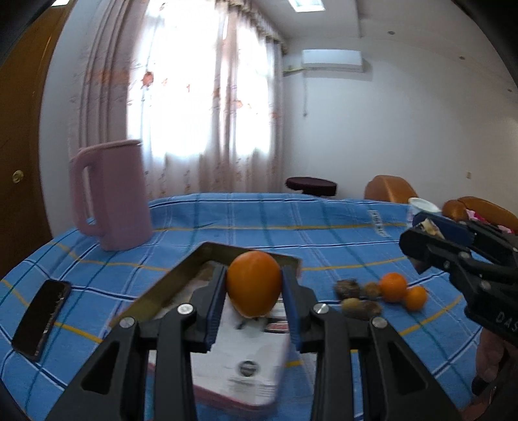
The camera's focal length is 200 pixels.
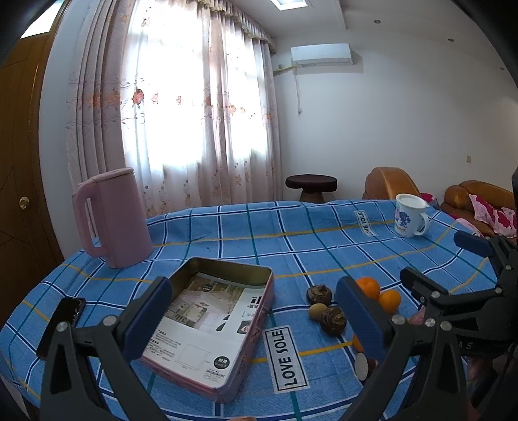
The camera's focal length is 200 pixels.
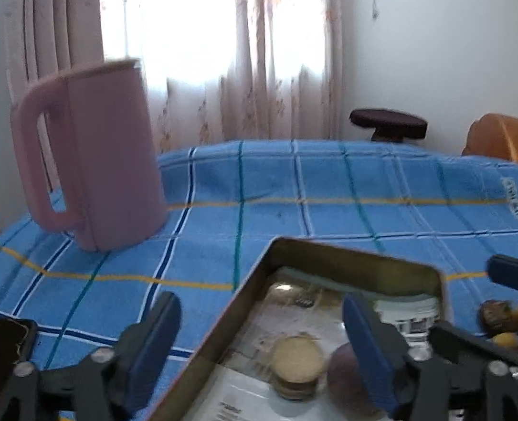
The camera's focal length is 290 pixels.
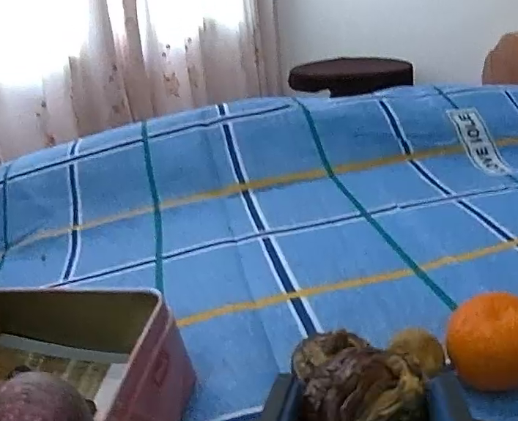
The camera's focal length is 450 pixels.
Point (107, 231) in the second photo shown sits 34 centimetres from the camera.
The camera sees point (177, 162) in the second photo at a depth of 123 centimetres.
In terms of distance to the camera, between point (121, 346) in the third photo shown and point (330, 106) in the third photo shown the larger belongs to point (330, 106) in the third photo shown.
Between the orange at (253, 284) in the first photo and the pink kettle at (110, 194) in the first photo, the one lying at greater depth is the pink kettle.
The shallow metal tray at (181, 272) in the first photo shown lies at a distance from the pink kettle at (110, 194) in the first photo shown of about 22 centimetres.
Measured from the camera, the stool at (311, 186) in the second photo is 209 centimetres away.
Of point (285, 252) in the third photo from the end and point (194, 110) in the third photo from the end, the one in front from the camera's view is point (285, 252) in the third photo from the end.
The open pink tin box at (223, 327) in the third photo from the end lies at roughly 24 centimetres from the camera.
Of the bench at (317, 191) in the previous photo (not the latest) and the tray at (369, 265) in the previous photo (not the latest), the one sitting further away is the bench.
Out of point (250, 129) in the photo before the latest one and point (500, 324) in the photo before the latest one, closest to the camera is point (500, 324) in the photo before the latest one.
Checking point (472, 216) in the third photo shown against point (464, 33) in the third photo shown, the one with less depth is point (472, 216) in the third photo shown.
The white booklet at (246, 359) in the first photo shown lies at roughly 15 centimetres from the camera.
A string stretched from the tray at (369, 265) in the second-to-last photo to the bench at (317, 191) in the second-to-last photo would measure 18 centimetres.
